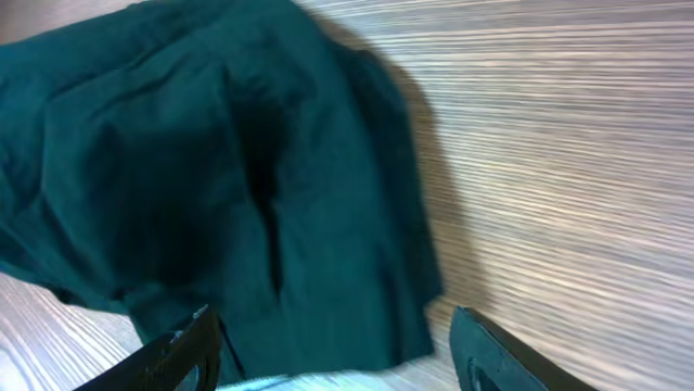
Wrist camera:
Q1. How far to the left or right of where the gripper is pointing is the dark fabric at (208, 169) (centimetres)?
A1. 7.4 cm left

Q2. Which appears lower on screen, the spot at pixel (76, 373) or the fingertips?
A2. the spot at pixel (76, 373)

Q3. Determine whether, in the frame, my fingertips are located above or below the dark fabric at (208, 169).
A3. below

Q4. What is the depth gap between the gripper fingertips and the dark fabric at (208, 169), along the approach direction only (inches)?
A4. 4.2 in

